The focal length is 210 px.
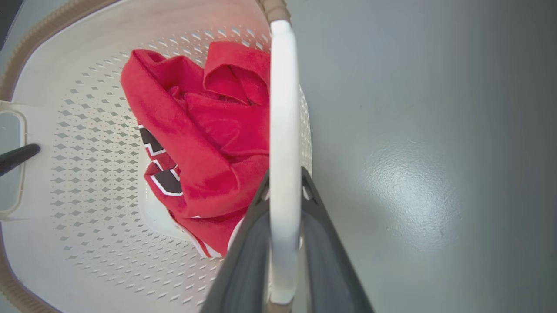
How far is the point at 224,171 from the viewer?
0.514ft

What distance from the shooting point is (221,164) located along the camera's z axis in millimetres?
156

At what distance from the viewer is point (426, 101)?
194 millimetres

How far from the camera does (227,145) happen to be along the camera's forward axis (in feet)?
0.537
